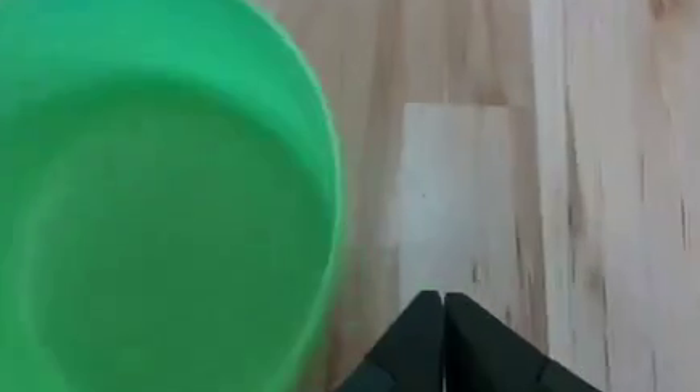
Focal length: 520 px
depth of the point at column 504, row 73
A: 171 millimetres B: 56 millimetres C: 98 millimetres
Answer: A
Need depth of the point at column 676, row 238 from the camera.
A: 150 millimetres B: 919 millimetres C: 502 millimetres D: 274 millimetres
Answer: A
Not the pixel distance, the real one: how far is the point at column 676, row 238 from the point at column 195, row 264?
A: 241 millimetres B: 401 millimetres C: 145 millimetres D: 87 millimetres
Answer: C
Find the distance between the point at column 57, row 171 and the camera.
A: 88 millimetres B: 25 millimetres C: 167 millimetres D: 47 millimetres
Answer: C
